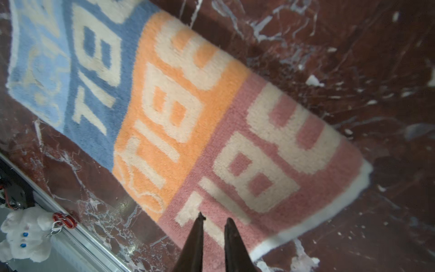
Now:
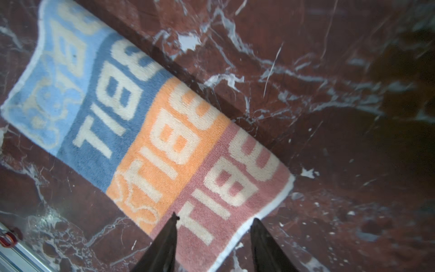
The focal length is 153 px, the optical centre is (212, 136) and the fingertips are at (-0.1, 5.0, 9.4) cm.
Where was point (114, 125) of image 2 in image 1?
[101, 94]
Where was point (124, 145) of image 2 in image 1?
[116, 119]
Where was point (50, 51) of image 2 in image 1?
[22, 8]
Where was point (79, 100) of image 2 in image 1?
[67, 68]
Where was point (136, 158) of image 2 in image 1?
[132, 134]
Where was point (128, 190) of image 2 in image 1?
[129, 174]
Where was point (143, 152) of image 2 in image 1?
[139, 127]
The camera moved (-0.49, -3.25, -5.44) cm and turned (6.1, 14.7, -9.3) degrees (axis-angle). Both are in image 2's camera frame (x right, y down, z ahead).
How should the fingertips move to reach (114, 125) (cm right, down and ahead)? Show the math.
Match in image 1: (101, 94)
Lens distortion: small
Corrected for the turn = (101, 94) rotated by (-6.1, -14.7, 9.3) degrees = (42, 78)
Shift in x = 42 - 114 = -72 px
Pixels from centre = 42 - 212 = -170 px
Depth = (focal length · move right - pixels from centre · move ahead) / shift = (153 · (-0.49) - (-170) · (-5.44)) / (-72) = (-74.97 - 924.8) / (-72) = -999.77 / (-72) = 13.9 cm
Right of the camera = (x - centre x) · depth / focal length = (114 - 212) · 13.9 / 153 = -8.9 cm
Down from the camera = (y - centre y) · depth / focal length = (125 - 136) · 13.9 / 153 = -1.0 cm
From the fingertips = (right, down, depth) - fingertips = (-8.9, -1.0, 13.9) - (-0.1, 5.0, 9.4) = (-8.8, -6.0, 4.5) cm
Would closing now pinch that exact spot? no
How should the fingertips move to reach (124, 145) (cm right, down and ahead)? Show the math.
Match in image 1: (116, 119)
Lens distortion: small
Corrected for the turn = (116, 119) rotated by (-6.1, -14.7, 9.3) degrees = (55, 111)
Shift in x = 55 - 124 = -69 px
Pixels from centre = 55 - 212 = -157 px
Depth = (focal length · move right - pixels from centre · move ahead) / shift = (153 · (-0.49) - (-157) · (-5.44)) / (-69) = (-74.97 - 854.08) / (-69) = -929.05 / (-69) = 13.5 cm
Right of the camera = (x - centre x) · depth / focal length = (124 - 212) · 13.5 / 153 = -7.8 cm
Down from the camera = (y - centre y) · depth / focal length = (145 - 136) · 13.5 / 153 = 0.8 cm
From the fingertips = (right, down, depth) - fingertips = (-7.8, 0.8, 13.5) - (-0.1, 5.0, 9.4) = (-7.7, -4.2, 4.1) cm
Would closing now pinch that exact spot? no
